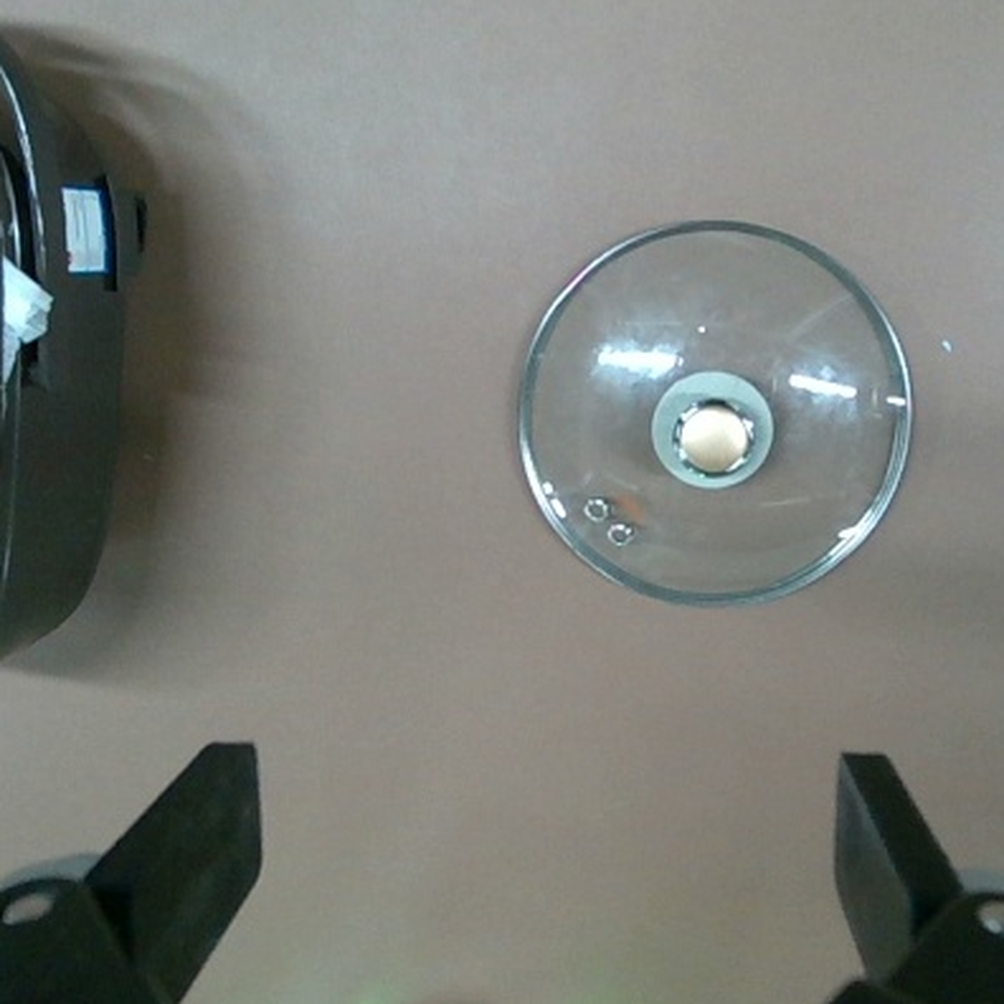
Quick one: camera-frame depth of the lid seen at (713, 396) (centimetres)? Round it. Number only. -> 57
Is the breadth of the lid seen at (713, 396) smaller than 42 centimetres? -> yes
